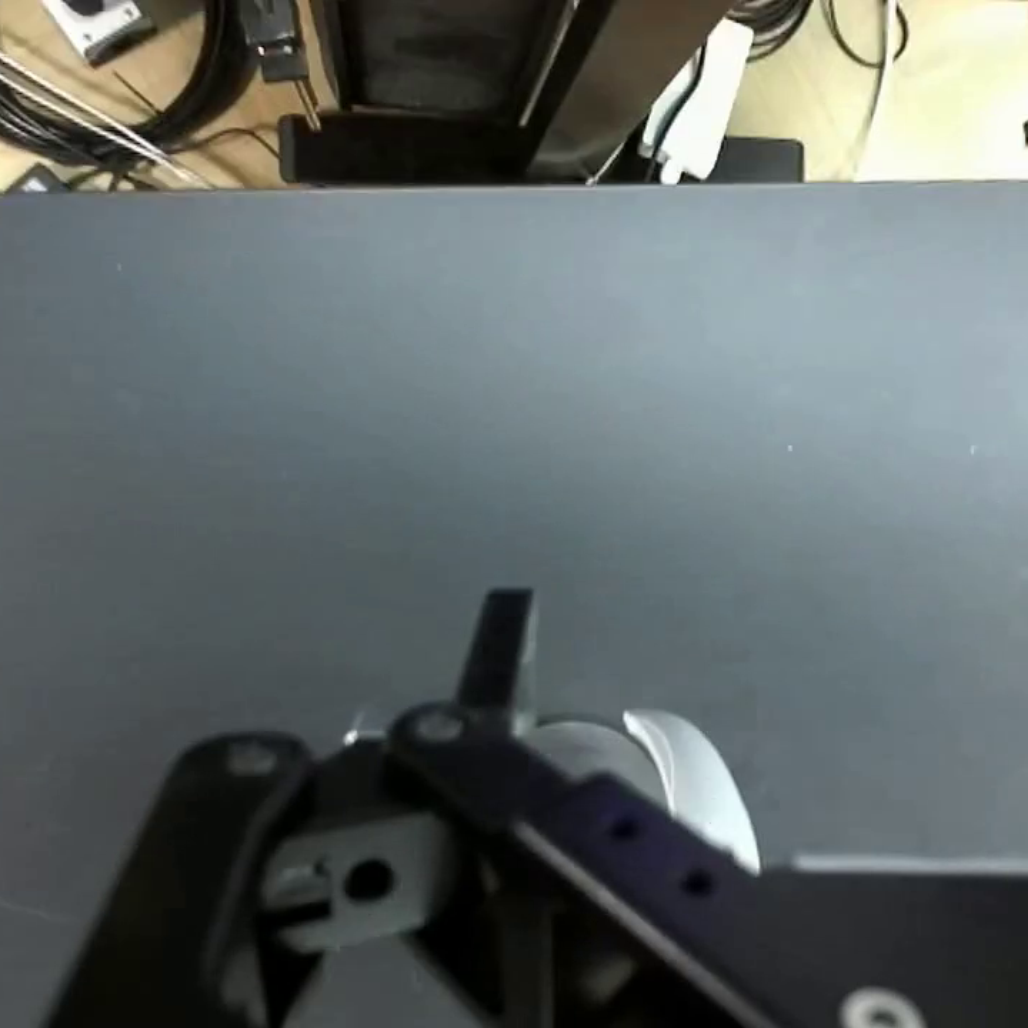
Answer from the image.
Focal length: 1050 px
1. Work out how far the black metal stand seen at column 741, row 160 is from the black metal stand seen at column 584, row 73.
Best guess: 18.5 inches.
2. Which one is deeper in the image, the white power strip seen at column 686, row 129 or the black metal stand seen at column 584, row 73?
The white power strip, I'd say.
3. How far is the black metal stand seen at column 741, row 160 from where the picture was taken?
About 54.9 inches from the camera.
